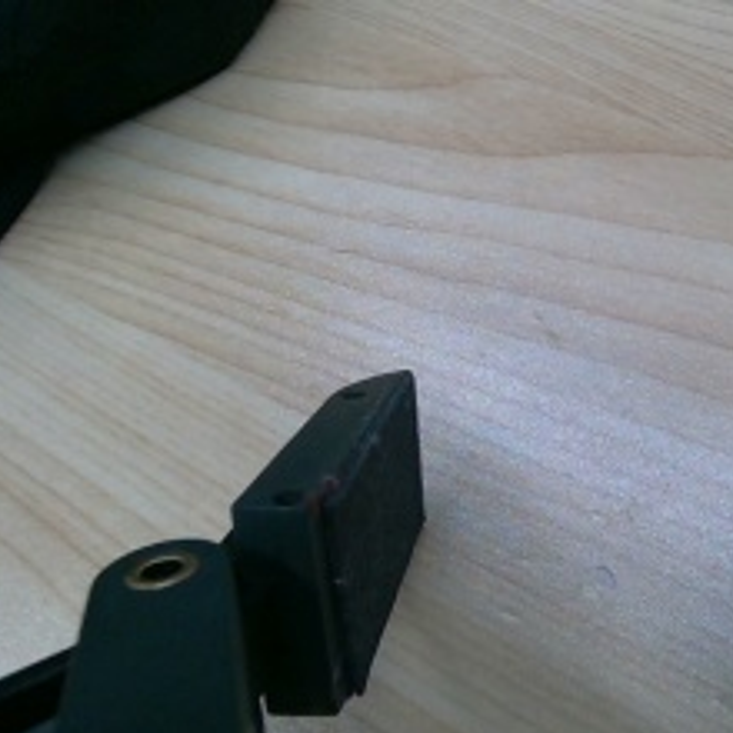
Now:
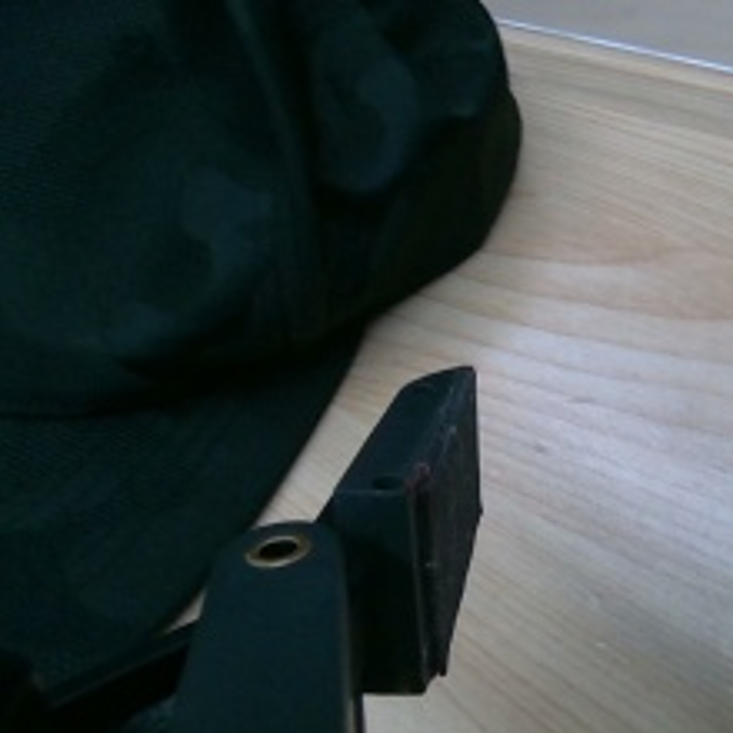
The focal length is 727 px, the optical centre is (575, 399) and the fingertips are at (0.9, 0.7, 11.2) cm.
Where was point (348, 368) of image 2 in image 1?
[21, 210]
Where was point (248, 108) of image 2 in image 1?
out of view
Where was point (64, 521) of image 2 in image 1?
out of view
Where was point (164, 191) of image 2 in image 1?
out of view
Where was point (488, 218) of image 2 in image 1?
[242, 32]
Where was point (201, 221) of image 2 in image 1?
out of view
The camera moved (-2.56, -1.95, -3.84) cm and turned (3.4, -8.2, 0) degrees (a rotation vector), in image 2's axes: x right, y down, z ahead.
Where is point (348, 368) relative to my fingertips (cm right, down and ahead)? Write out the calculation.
Match in image 1: (21, 210)
Lens distortion: small
With the camera's turn undone = (21, 210) rotated by (-3.4, 8.2, 0) degrees = (176, 270)
Parallax in x = 176 − 348 = -172 px
Pixels from centre = 176 − 575 = -399 px
Depth = (focal length × move right − pixels from centre × move ahead) / parallax = (727 × (-2.56) − (-399) × (-3.84)) / (-172) = (-1861.12 − 1532.16) / (-172) = -3393.28 / (-172) = 19.7 cm
Right of the camera = (x − centre x) × depth / focal length = (348 − 575) × 19.7 / 727 = -6.2 cm
Down from the camera = (y − centre y) × depth / focal length = (368 − 399) × 19.7 / 727 = -0.8 cm
From the fingertips = (right, down, depth) − fingertips = (-6.2, -0.8, 19.7) − (0.9, 0.7, 11.2) = (-7.1, -1.5, 8.5) cm
Between the fingers? no
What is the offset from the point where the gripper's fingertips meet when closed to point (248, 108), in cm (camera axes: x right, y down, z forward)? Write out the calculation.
Match in image 1: out of view, so can't triangulate
Depth ≈ 15.8 cm
Right of the camera = (x − centre x) × depth / focal length = (248 − 575) × 15.8 / 727 = -7.1 cm
Down from the camera = (y − centre y) × depth / focal length = (108 − 399) × 15.8 / 727 = -6.3 cm
From the fingertips = (right, down, depth) − fingertips = (-7.1, -6.3, 15.8) − (0.9, 0.7, 11.2) = (-8.0, -7.0, 4.6) cm
Between the fingers? no
